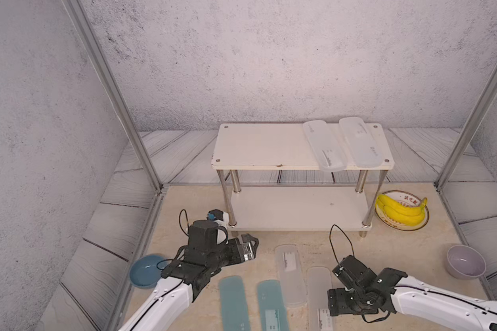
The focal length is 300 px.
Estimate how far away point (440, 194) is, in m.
1.266
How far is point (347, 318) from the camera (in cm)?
88.4
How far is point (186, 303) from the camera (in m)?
0.564
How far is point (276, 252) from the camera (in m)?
1.014
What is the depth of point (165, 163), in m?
1.195
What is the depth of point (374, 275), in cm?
67.9
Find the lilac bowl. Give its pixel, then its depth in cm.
(459, 255), 94.9 cm
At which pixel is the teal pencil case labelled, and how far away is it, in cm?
(273, 312), 87.6 cm
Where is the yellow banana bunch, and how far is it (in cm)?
(402, 214), 106.2 cm
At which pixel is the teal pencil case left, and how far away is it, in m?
(237, 330), 0.846 m
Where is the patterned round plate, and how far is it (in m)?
(405, 198), 1.172 m
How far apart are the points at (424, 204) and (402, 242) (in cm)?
17.4
